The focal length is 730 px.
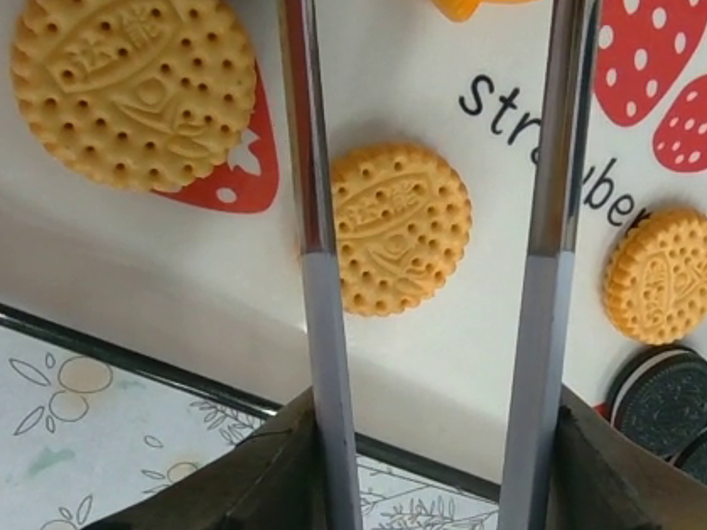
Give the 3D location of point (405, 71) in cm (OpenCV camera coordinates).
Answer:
(1.4, -5.0, 19.0)

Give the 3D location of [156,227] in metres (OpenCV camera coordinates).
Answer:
(-0.047, -0.009, 0.186)

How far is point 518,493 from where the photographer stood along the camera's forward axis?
11.3cm

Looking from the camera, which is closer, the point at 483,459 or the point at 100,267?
the point at 100,267

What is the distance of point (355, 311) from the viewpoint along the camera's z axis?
0.198 meters

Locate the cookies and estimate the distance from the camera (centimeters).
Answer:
(399, 228), 19.4 centimeters

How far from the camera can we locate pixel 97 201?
0.179m

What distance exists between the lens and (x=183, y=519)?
0.081m

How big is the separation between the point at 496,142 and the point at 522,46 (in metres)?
0.027

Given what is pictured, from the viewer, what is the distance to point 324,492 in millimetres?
123

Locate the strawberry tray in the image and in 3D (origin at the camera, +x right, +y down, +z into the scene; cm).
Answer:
[226,319], at (-3.3, 1.5, 20.2)

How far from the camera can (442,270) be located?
20.3 cm

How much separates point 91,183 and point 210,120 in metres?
0.032

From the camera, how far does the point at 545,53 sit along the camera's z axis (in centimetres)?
20.1

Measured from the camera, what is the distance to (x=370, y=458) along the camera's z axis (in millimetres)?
240

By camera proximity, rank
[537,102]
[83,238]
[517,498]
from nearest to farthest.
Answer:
[517,498] → [83,238] → [537,102]

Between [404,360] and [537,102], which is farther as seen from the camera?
[404,360]

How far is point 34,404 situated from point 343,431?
0.109 meters

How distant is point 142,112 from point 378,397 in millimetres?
111
